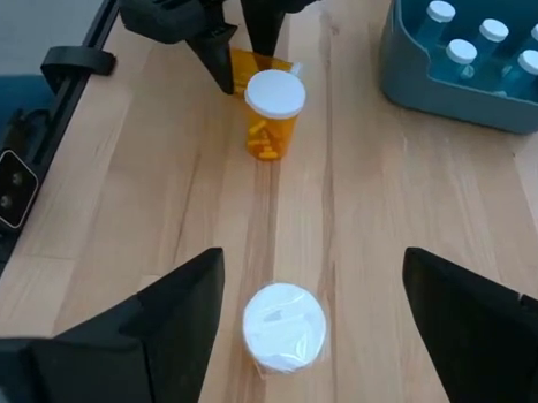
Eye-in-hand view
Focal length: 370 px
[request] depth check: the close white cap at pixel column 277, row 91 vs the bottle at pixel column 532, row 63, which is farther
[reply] The bottle is deeper.
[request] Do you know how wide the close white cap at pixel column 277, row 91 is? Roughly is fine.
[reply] About 4 centimetres.
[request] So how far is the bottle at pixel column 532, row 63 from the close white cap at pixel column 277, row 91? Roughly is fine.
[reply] About 25 centimetres, straight-line.
